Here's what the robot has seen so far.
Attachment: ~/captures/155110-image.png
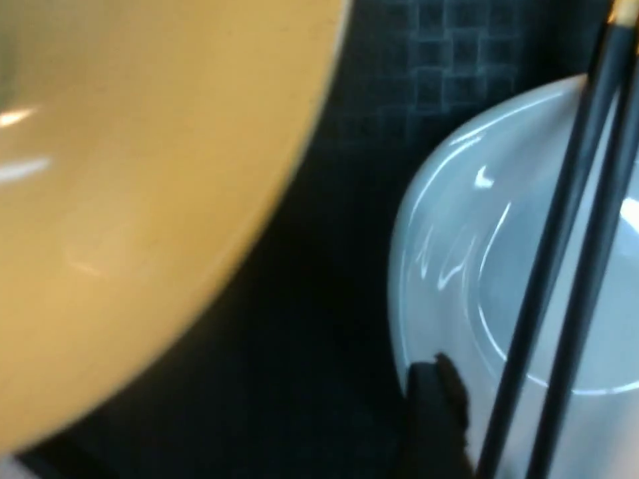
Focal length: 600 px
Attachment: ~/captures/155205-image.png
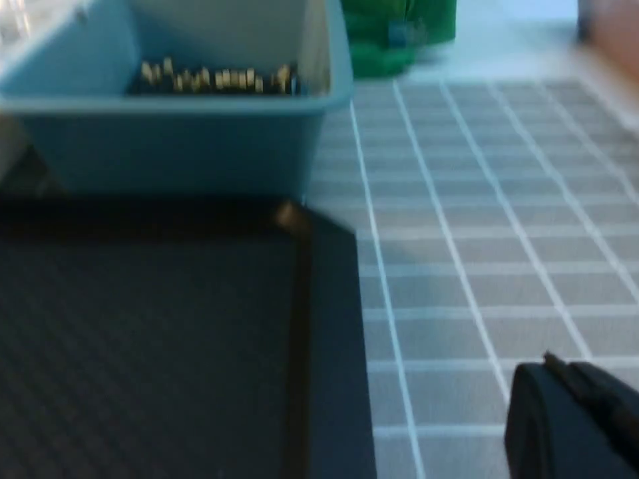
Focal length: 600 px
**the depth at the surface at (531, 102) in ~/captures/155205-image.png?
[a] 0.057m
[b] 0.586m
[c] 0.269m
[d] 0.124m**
b

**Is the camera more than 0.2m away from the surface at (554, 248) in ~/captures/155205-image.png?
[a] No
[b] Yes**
b

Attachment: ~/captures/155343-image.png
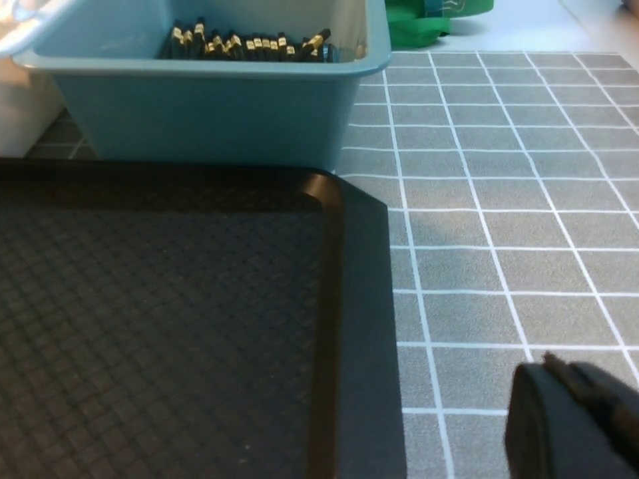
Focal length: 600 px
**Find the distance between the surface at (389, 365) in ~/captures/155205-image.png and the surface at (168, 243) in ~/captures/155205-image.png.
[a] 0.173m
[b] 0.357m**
a

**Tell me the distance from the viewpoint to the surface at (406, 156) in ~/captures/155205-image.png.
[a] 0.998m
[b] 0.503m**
b

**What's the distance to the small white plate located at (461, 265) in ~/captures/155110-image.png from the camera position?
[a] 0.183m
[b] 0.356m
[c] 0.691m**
a

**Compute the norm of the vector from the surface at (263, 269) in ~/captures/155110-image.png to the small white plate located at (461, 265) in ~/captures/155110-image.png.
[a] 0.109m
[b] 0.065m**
b

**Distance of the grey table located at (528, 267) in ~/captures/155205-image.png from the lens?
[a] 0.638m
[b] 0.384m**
b

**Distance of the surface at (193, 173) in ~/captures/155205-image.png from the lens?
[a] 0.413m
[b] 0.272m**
a

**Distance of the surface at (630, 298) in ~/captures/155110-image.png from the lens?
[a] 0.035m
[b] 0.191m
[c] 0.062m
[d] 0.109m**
b

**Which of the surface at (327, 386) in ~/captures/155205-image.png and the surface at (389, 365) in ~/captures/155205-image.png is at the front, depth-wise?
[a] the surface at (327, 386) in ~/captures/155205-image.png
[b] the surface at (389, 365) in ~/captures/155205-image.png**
a

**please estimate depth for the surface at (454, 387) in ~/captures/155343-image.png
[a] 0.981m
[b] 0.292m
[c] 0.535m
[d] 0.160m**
b

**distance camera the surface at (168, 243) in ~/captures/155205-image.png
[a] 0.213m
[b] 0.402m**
b

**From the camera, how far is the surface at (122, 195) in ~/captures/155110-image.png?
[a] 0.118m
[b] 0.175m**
b

